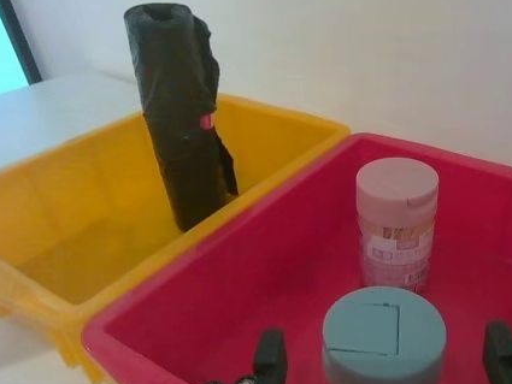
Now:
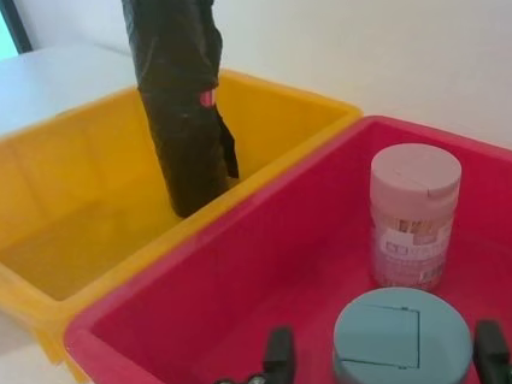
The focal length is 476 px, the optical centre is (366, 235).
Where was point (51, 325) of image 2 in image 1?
[69, 326]
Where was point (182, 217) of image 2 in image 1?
[184, 230]
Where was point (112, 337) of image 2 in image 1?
[124, 337]
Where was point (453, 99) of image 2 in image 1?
[436, 115]
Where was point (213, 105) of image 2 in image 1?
[212, 128]
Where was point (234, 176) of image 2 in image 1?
[233, 193]
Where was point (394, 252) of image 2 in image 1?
[380, 257]
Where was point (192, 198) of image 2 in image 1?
[193, 213]
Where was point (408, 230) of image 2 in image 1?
[392, 236]
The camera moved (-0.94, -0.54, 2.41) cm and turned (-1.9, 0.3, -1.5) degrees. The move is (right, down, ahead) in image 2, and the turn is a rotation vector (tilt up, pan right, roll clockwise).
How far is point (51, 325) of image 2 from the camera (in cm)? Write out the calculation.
Same point in image 1: (69, 326)
Lens distortion: small
Without the rotation = (69, 326) rotated by (1.9, -0.3, 1.5) degrees = (65, 302)
Parallax in y = 302 - 325 = -23 px
Pixels from centre = 302 - 235 = 67 px
Depth = (focal length · move down - pixels from centre · move ahead) / parallax = (476 · (-0.54) - 67 · 2.41) / (-23) = (-257.04 - 161.47) / (-23) = -418.51 / (-23) = 18.2 cm
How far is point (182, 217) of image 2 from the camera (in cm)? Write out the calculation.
Same point in image 1: (184, 230)
Lens distortion: small
Without the rotation = (184, 230) rotated by (1.9, -0.3, 1.5) degrees = (181, 209)
Parallax in y = 209 - 217 = -8 px, too small to triangulate
Depth by eye ≈ 34.6 cm
